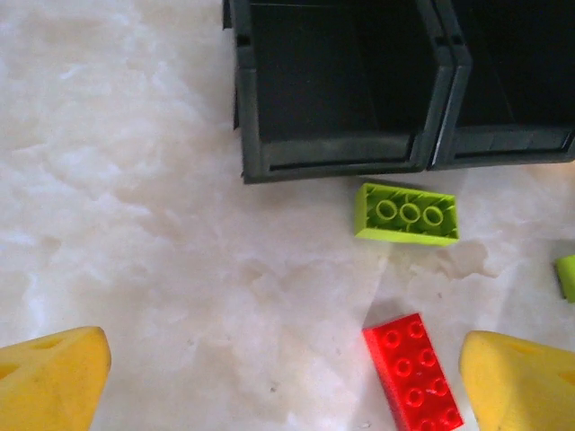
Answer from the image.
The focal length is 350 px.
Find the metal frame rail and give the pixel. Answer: Not in the image.
I'd like the distance from the camera to the black bins at <337, 90>. In meters, please. Answer: 0.274
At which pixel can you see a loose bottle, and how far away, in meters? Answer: Not in this picture.
Point to an upside-down lime brick, then give the depth in meters. Answer: <406, 213>, 0.233 m
I want to know how far the red brick is from the camera. In meters, please. Answer: 0.195
What's the depth to the spot at pixel <223, 109>? In meters, please. Answer: 0.255
